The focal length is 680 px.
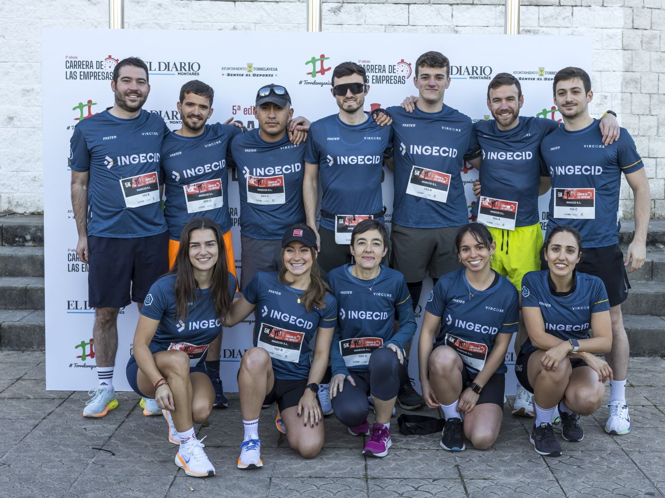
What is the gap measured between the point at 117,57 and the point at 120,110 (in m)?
0.49

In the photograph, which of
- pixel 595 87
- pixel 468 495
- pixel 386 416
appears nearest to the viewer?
pixel 468 495

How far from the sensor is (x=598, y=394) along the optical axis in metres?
3.57

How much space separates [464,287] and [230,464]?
1.58 m

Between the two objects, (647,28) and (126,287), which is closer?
(126,287)

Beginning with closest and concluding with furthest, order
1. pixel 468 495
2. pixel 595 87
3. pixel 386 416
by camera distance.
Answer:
pixel 468 495, pixel 386 416, pixel 595 87

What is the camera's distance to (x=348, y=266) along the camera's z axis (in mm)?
3926

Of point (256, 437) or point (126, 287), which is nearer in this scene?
point (256, 437)

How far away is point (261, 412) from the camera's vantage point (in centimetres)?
420

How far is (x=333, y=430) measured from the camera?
388cm

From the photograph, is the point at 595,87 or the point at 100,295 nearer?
the point at 100,295

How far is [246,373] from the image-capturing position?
3.41 meters

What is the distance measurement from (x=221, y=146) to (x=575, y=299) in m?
2.31

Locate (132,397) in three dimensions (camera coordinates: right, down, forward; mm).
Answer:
(-1318, 982, 4461)

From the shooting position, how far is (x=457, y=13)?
7707 millimetres

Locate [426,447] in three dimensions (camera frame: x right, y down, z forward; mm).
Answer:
(504, 1061, 3615)

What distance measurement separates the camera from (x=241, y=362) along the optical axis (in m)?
3.45

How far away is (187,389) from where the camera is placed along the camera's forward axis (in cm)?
331

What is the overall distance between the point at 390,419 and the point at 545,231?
1.65 metres

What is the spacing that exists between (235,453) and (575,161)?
2534 millimetres

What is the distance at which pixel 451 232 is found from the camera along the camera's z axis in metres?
4.25

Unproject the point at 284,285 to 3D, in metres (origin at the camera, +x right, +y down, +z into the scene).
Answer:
(-0.27, 0.20, 3.73)

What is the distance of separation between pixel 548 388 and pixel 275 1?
566cm
